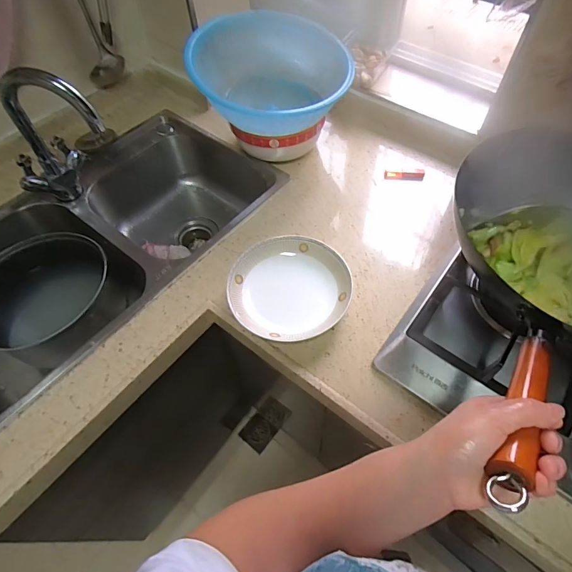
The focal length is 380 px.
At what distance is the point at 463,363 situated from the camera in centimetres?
52.1

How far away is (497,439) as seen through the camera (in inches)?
10.57

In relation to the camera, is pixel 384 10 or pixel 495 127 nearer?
pixel 495 127

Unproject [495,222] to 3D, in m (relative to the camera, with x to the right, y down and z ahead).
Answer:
(0.263, -0.080, 0.455)

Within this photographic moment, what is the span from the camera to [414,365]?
1.760 ft

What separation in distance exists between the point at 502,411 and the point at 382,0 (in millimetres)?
942

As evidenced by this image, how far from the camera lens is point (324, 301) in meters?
0.610

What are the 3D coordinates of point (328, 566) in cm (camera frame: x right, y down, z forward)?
(2.8, 17.7, 24.2)

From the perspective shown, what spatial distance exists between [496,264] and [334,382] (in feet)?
0.875

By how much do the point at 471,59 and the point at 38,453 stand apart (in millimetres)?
1404

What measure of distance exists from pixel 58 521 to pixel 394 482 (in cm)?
72.7

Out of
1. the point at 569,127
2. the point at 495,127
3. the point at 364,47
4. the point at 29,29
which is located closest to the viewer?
the point at 569,127

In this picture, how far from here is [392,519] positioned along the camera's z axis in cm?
27.0

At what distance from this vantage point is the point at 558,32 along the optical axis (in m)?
0.553

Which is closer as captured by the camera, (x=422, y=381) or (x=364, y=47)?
(x=422, y=381)

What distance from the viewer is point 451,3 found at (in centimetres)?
135.0

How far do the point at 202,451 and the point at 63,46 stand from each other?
1093mm

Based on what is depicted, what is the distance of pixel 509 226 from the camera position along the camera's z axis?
0.451 metres

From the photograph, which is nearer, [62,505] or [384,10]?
[62,505]

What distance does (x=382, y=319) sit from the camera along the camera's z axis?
0.593 metres

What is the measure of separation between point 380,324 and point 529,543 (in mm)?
315

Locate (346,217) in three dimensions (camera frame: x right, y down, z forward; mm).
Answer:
(120, -132, 722)

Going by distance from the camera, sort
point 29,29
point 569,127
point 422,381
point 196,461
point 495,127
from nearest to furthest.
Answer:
point 422,381, point 569,127, point 495,127, point 29,29, point 196,461
